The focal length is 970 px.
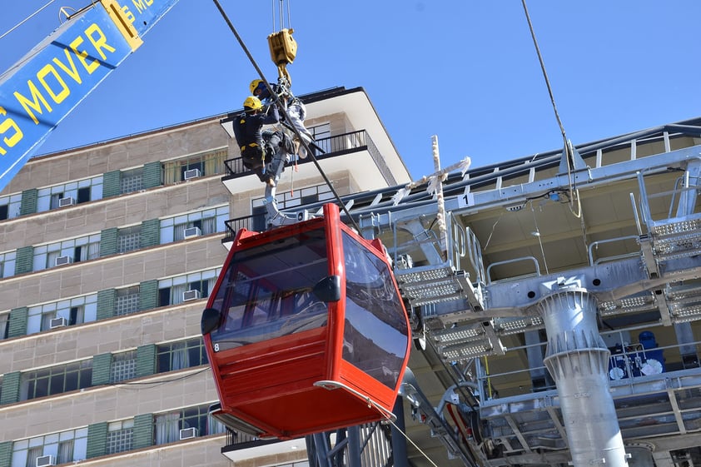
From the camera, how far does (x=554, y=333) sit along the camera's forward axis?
49.5 ft

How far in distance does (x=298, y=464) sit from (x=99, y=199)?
48.4ft

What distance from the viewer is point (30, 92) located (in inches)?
460

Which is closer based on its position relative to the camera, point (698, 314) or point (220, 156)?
point (698, 314)

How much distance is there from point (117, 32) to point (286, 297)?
5.10m

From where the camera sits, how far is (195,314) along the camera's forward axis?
35906 mm

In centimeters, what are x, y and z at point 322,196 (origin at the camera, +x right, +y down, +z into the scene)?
(-105, -138, 3641)

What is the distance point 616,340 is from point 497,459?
161 inches

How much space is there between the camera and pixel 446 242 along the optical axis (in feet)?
48.0

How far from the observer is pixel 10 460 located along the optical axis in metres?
35.8

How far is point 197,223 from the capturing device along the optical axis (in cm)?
3834

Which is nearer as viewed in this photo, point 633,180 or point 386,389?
point 386,389

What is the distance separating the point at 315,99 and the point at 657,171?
23260 millimetres

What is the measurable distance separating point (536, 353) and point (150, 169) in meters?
23.6

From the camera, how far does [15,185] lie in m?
41.8

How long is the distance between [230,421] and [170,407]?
23357 millimetres

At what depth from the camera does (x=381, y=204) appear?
1678cm

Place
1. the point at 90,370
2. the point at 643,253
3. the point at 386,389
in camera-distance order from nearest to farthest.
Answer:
the point at 386,389
the point at 643,253
the point at 90,370

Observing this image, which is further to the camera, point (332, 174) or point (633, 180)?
point (332, 174)

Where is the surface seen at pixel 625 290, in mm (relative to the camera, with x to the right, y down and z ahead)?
(4333, 905, 15250)

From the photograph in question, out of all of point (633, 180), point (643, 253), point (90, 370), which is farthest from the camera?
point (90, 370)

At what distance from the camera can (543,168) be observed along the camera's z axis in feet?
56.0

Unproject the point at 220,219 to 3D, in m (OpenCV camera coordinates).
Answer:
(-5.11, -0.55, 37.97)
